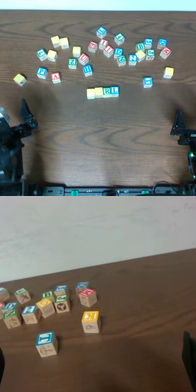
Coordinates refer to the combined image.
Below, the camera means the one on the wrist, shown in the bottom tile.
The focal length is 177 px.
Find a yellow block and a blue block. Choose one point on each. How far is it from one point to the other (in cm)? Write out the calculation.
Yellow block: at (91, 322), depth ≈ 33.1 cm
Blue block: at (46, 340), depth ≈ 30.5 cm
Gap across the image ≈ 8.3 cm
Depth gap = 33.1 − 30.5 = 2.6 cm
Total distance = √(gap across the image² + depth gap²) = √(8.3² + 2.6²) = 8.7 cm
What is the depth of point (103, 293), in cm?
45.9
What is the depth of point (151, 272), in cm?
50.8
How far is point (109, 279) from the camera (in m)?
0.517
